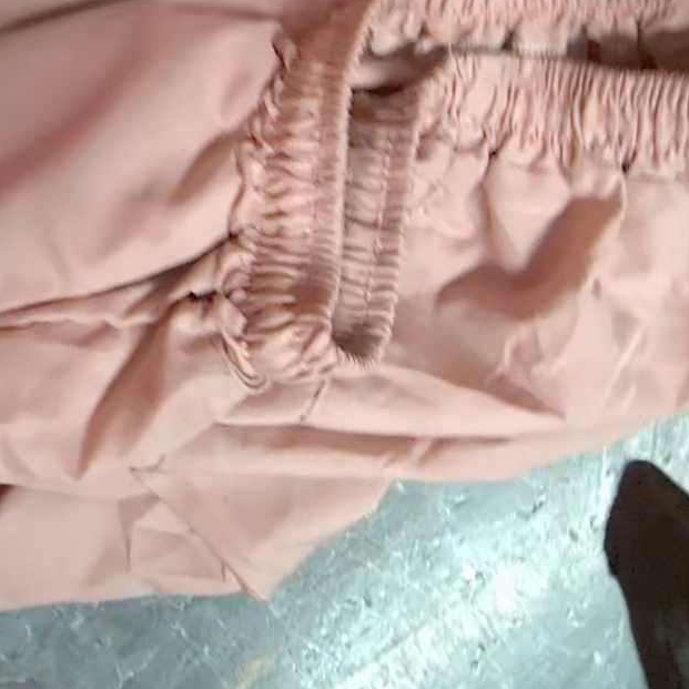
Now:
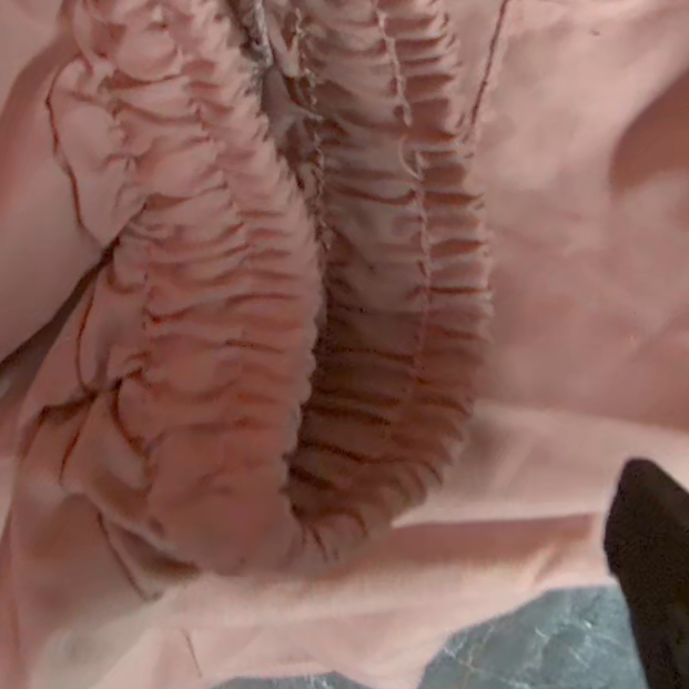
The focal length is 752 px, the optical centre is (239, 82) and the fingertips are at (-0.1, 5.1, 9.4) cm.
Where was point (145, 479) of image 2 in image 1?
[243, 332]
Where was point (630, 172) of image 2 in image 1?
[444, 299]
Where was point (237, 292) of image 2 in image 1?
[306, 262]
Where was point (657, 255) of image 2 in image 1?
[452, 331]
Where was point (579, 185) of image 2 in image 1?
[423, 300]
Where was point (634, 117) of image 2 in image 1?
[449, 281]
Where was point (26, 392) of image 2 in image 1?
[170, 288]
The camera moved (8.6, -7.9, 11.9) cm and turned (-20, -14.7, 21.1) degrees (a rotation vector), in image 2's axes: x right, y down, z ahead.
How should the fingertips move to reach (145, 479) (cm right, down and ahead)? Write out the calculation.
Same point in image 1: (243, 332)
Lens distortion: small
Corrected for the turn = (243, 332) rotated by (20, 14.7, -21.1) degrees = (476, 16)
Shift in y = 16 - 479 = -463 px
Pixels from centre = 16 - 82 = -66 px
Depth = (focal length * move down - pixels from centre * move ahead) / shift = (752 * (-7.9) - (-66) * 11.9) / (-463) = (-5940.8 - (-785.4)) / (-463) = -5155.4 / (-463) = 11.1 cm
Right of the camera: about -1.4 cm
Down from the camera: about 5.5 cm
Offset = (right, down, depth) - fingertips = (-1.4, 5.5, 11.1) - (-0.1, 5.1, 9.4) = (-1.3, 0.4, 1.7) cm
Between the fingers? maybe
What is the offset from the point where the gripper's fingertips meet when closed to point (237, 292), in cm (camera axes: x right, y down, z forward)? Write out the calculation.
Same point in image 1: (306, 262)
Lens distortion: small
Corrected for the turn = (306, 262) rotated by (20, 14.7, -21.1) degrees = (520, -72)
Shift in y = -72 - 292 = -364 px
Pixels from centre = -72 - 82 = -154 px
Depth = (focal length * move down - pixels from centre * move ahead) / shift = (752 * (-7.9) - (-154) * 11.9) / (-364) = (-5940.8 - (-1832.6)) / (-364) = -4108.2 / (-364) = 11.3 cm
Right of the camera: about 0.0 cm
Down from the camera: about 3.0 cm
Offset = (right, down, depth) - fingertips = (0.0, 3.0, 11.3) - (-0.1, 5.1, 9.4) = (0.1, -2.1, 1.9) cm
Between the fingers? no
